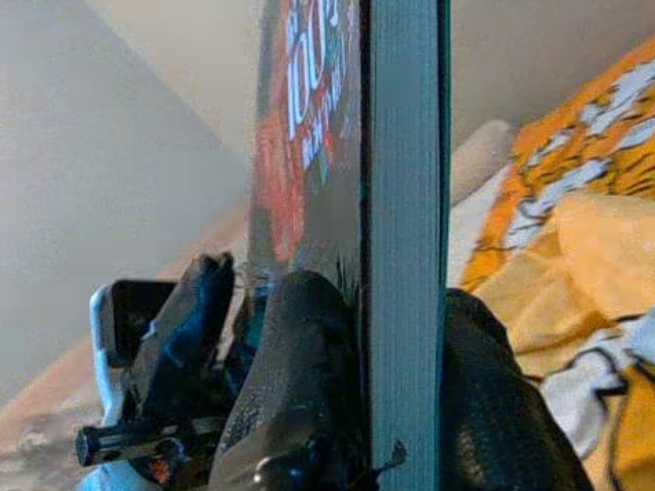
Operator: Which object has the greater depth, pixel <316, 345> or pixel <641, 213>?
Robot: pixel <641, 213>
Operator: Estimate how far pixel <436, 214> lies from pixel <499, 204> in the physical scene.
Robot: 112.8 cm
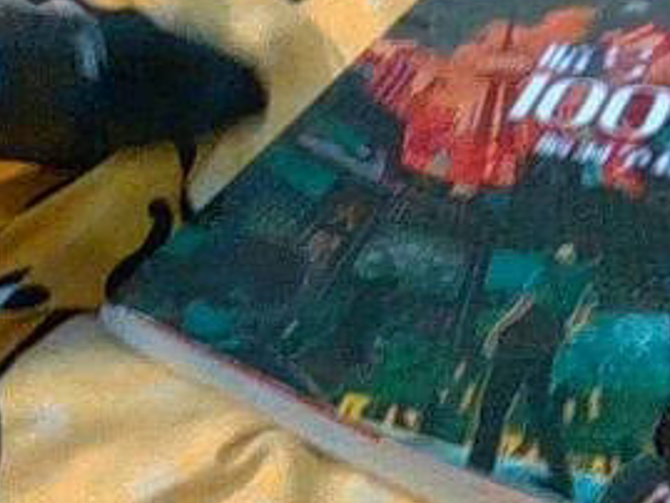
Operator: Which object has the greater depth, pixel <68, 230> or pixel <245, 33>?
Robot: pixel <245, 33>
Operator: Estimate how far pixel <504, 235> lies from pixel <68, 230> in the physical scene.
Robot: 11.4 cm
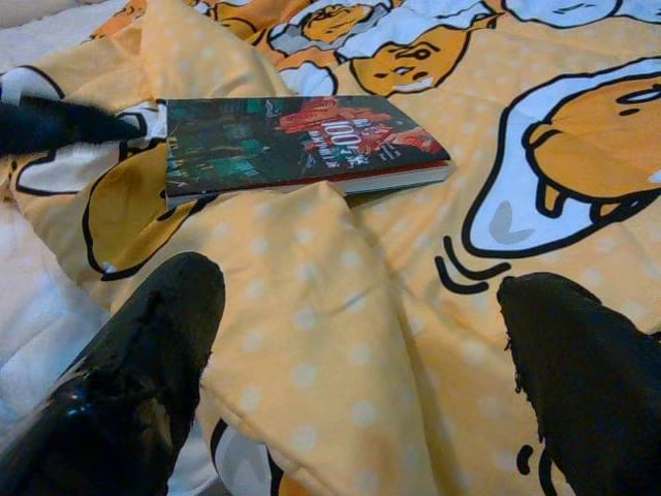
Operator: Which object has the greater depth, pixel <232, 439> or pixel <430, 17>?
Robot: pixel <430, 17>
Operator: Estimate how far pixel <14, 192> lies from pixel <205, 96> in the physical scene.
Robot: 17.8 cm
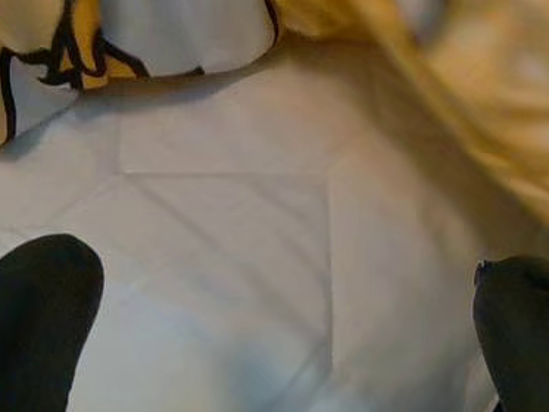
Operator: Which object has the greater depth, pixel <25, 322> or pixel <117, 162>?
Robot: pixel <117, 162>
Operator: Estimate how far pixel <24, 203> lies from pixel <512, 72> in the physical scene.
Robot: 21.2 cm
